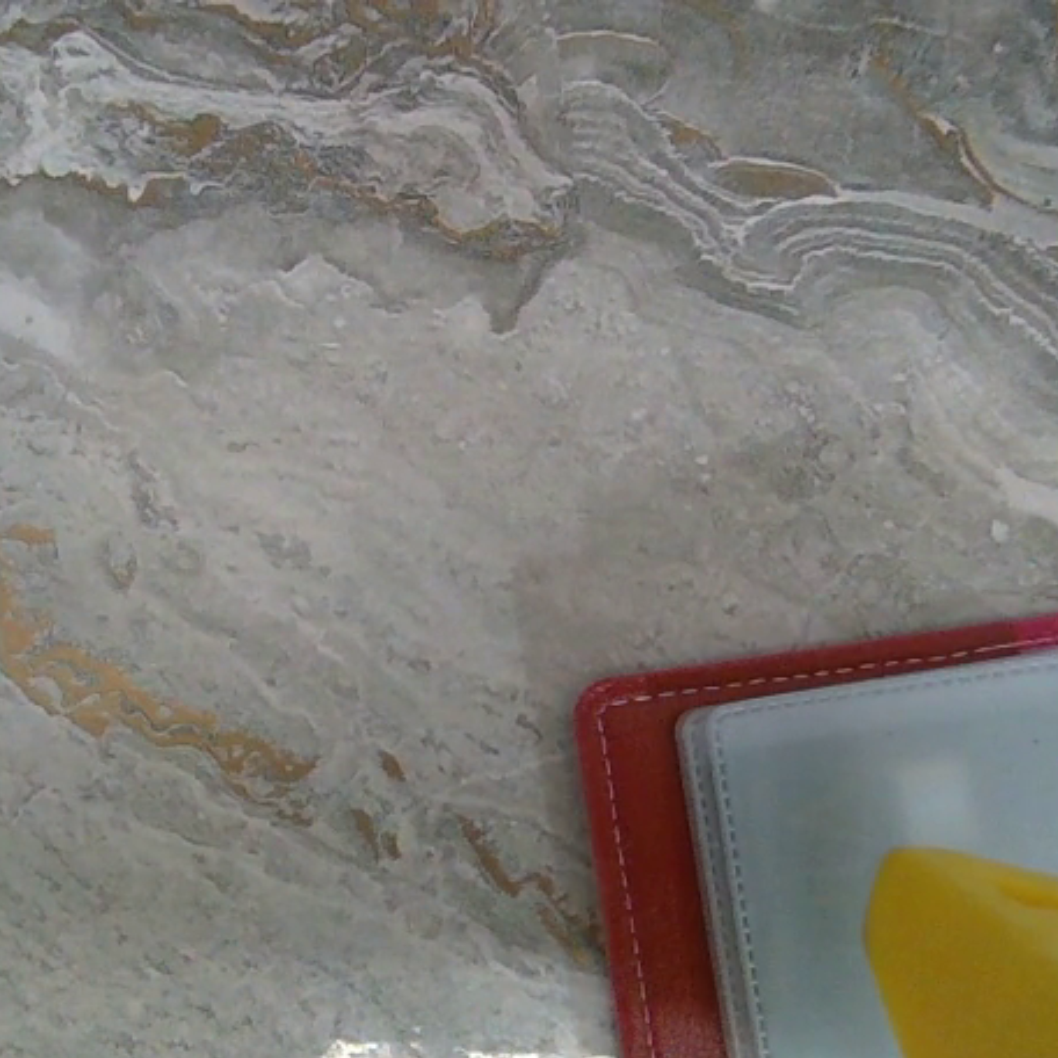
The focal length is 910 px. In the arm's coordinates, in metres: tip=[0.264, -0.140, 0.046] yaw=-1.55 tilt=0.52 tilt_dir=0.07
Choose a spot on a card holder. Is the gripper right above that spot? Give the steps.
Card holder: at (998, 759)
Going straight down, the gripper lands at: (417, 830)
Offset right in the picture: about 0.076 m
Offset up in the picture: about 0.010 m
Picture right, in the arm's axes = (cos(yaw), sin(yaw)) = (cos(-1.55), sin(-1.55)) = (0.021, -1.000)
Picture up, in the arm's axes = (-sin(yaw), cos(yaw)) = (1.000, 0.021)
Move = offset right * picture right + offset up * picture up = 0.076 * (0.021, -1.000) + 0.010 * (1.000, 0.021) = (0.012, -0.076) m
Goal = tip + move = (0.264, -0.140) + (0.012, -0.076) = (0.276, -0.216) m
Distance to move = sqrt(0.012^2 + (-0.076)^2) = 0.077 m
Lined up (within 0.02 m)? 0.077 >= 0.02, so no
